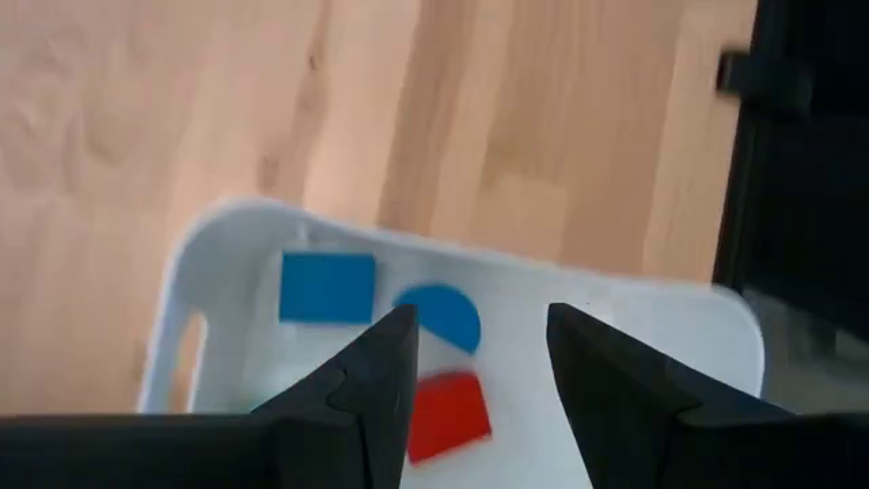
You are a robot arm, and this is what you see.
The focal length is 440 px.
The horizontal direction the blue rounded block at (446,313) must move in the image to reach the white bin at (245,232) is left.
Since the red block at (448,416) won't move, the white bin at (245,232) must go to the right in the image to meet it.
The position of the blue square block at (327,288), relative to the white bin at (245,232) in the camera's left/right, up/down and forward/back directions, is 0.8 in to the right, 0.9 in down and 1.4 in forward.
